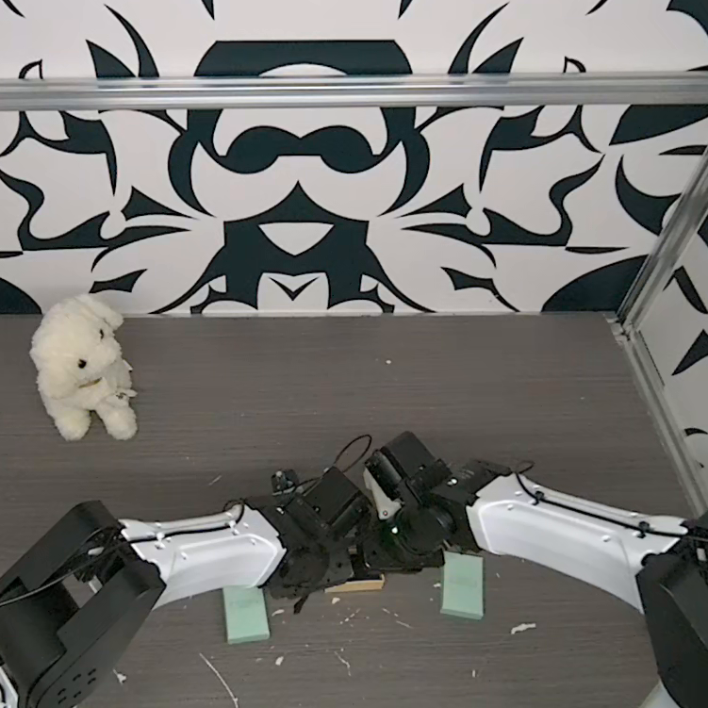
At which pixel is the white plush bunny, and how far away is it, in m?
(81, 371), 0.941 m
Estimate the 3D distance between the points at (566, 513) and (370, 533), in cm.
28.2
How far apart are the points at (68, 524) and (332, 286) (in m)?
0.81
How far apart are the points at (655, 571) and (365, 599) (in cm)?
48.0
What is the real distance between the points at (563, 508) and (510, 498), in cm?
5.1
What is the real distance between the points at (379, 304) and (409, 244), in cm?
13.5
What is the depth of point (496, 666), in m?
0.87
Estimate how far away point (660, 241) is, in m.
1.14
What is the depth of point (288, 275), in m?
1.22
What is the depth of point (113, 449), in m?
1.06
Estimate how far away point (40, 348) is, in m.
0.93
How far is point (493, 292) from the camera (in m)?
1.24
